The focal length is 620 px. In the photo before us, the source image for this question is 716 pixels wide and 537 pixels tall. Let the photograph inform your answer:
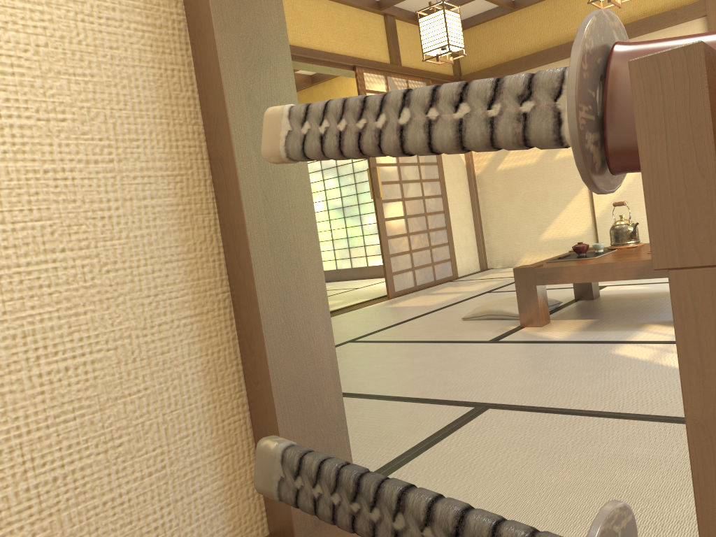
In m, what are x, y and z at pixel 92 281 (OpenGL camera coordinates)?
(-0.42, -0.02, -0.99)

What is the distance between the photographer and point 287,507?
118 cm

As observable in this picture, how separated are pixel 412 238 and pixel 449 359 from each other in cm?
347

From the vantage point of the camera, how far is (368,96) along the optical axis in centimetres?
38

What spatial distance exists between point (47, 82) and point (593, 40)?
916 millimetres

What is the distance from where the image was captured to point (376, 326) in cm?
446

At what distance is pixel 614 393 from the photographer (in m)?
2.18

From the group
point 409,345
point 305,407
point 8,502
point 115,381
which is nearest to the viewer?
point 8,502

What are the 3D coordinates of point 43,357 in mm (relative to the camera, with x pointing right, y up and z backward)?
(-468, -133, -923)

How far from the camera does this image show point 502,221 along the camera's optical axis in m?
7.51

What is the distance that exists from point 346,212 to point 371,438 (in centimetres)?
710

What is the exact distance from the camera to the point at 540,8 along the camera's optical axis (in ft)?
22.4

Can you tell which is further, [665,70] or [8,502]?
[8,502]

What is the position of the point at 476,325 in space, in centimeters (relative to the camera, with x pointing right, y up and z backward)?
(75, -36, -390)

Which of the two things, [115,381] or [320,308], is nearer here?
[115,381]

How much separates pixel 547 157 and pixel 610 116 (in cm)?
717

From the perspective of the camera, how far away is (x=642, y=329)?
310 cm

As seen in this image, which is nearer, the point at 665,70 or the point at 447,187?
the point at 665,70

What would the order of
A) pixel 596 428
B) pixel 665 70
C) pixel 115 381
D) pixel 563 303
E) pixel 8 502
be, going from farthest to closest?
pixel 563 303 > pixel 596 428 > pixel 115 381 > pixel 8 502 > pixel 665 70

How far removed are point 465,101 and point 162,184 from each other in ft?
2.84

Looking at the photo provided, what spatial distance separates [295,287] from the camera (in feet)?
4.01

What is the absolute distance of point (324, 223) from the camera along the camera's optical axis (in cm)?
935

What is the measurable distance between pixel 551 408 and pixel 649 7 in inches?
218
